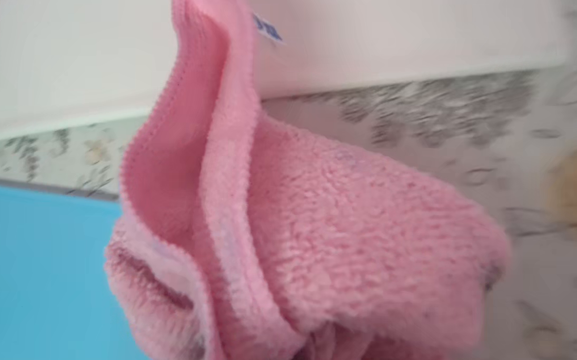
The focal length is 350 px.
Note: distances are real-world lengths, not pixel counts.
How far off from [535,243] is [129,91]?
0.150 m

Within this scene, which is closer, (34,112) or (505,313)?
(505,313)

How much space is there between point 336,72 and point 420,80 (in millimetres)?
29

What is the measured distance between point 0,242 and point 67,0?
106 mm

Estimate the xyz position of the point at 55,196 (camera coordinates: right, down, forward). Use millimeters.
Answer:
(-94, 6, 133)

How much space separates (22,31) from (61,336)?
0.131 m

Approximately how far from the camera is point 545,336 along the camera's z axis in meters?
0.111

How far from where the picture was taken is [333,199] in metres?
0.079

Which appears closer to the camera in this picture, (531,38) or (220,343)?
(220,343)

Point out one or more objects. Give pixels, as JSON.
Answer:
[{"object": "pink cloth", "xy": [322, 236]}]

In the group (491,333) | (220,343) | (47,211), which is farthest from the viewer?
(47,211)

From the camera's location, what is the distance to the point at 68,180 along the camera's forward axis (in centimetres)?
13.4

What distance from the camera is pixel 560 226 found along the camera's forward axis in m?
0.116

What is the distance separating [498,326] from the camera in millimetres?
112

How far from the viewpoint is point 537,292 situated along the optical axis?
11.3cm

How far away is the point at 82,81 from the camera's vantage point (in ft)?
0.470

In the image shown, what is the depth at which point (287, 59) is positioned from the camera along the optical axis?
0.135 meters

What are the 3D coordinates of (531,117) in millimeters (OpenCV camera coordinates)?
(77, -19, 123)
